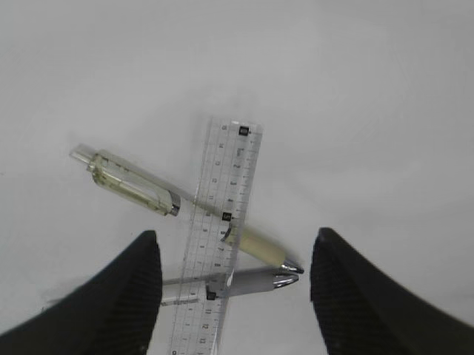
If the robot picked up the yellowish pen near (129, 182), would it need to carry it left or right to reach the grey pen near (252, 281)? right
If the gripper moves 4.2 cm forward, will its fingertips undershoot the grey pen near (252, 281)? Yes.
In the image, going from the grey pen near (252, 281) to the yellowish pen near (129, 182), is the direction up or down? up
